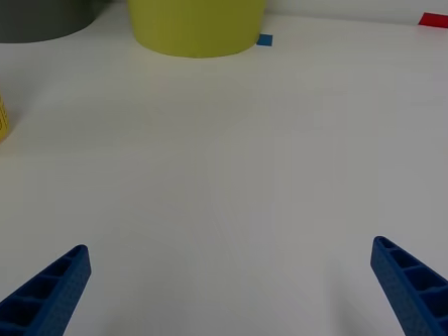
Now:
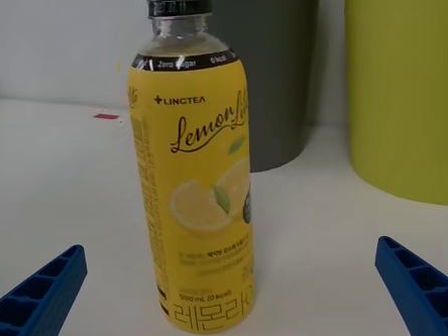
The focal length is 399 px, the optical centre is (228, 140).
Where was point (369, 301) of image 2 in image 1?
[107, 123]
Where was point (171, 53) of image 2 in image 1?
out of view
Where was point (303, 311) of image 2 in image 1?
[50, 135]
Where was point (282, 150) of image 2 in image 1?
[63, 21]
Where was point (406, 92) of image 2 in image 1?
out of view
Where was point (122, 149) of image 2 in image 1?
out of view
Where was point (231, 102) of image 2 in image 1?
out of view
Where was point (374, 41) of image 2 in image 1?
out of view
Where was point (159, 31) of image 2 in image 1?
out of view
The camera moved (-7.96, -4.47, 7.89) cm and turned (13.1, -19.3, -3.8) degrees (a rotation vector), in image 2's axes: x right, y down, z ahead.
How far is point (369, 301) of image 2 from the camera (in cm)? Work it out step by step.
Match in image 1: (107, 123)
Lens distortion: small
Without the rotation = (107, 123) rotated by (-13.1, 19.3, 3.8) degrees = (243, 211)
Parallax in x = 243 - 369 = -126 px
Pixels from centre = 243 - 228 = 15 px
Depth = (focal length * move right - pixels from centre * move ahead) / parallax = (399 * (-7.96) - 15 * 7.89) / (-126) = (-3176.04 - 118.35) / (-126) = -3294.39 / (-126) = 26.1 cm
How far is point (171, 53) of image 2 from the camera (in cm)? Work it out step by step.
Match in image 1: out of view, so can't triangulate
Depth by eye ≈ 18.2 cm
